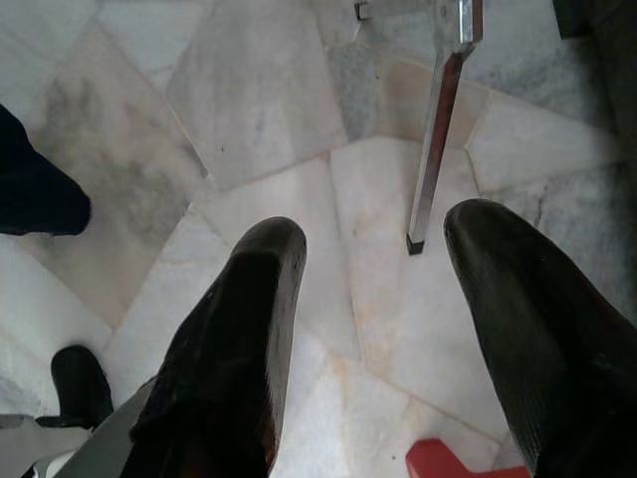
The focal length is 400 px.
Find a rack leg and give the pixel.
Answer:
[438, 130]

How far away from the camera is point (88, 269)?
627mm

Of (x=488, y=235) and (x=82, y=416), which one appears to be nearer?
(x=488, y=235)

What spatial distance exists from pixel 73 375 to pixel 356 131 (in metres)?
0.58

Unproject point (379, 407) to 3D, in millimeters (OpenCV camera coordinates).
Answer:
(94, 276, 623)

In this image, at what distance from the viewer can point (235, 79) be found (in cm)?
65.7

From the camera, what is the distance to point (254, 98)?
65.6cm

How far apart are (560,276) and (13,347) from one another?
76.6cm

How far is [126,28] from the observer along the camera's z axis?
2.158ft

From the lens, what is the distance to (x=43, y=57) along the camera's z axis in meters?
0.65

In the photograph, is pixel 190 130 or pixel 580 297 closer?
pixel 580 297

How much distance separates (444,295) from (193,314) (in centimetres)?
61.3

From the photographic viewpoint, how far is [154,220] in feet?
2.09

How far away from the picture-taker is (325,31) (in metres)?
0.67

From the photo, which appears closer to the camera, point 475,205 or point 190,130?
point 475,205

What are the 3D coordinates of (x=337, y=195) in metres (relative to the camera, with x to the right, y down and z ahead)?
(0.029, -0.056, 0.647)

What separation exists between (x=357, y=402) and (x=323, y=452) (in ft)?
0.30

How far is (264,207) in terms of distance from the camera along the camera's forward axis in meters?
0.64
